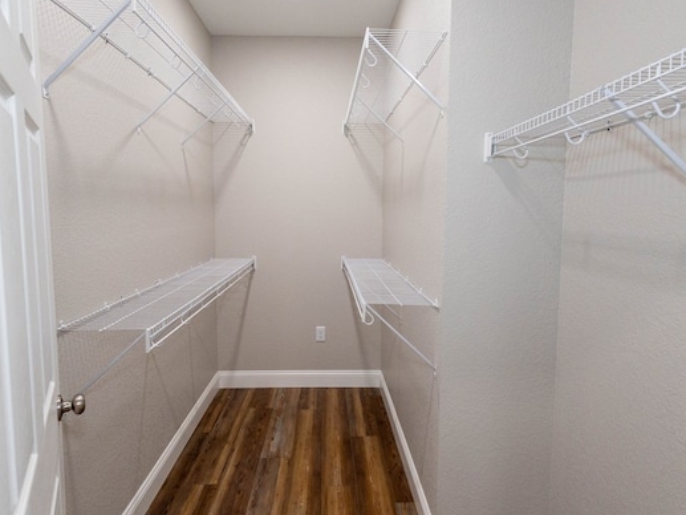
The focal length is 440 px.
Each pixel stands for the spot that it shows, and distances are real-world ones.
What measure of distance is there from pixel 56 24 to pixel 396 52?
58.1 inches

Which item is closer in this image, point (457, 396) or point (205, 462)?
point (457, 396)

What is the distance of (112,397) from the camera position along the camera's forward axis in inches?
67.8

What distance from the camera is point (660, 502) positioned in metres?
1.03

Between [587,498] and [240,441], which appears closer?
[587,498]

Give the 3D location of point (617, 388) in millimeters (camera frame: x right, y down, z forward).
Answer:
(777, 369, 1201)

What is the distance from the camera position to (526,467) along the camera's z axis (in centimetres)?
161

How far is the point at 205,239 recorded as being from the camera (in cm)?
300

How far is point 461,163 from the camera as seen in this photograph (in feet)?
4.95

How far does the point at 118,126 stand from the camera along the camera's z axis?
1.77 meters

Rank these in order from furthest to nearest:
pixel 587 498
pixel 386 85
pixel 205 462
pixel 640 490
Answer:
pixel 386 85 → pixel 205 462 → pixel 587 498 → pixel 640 490

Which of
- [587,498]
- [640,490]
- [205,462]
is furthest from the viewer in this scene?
[205,462]

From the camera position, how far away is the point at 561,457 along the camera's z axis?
1519 millimetres

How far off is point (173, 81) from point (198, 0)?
665 millimetres

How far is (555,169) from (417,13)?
39.8 inches

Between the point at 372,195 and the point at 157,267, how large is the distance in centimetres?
162

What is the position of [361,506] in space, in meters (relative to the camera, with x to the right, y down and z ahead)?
(0.09, 1.13, 2.02)

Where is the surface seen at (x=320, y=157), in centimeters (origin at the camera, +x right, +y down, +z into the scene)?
(-16, -73, 321)

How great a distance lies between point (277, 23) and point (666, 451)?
9.78 feet

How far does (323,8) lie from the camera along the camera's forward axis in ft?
8.71

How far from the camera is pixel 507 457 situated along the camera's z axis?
5.25 ft

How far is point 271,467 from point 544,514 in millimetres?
1335
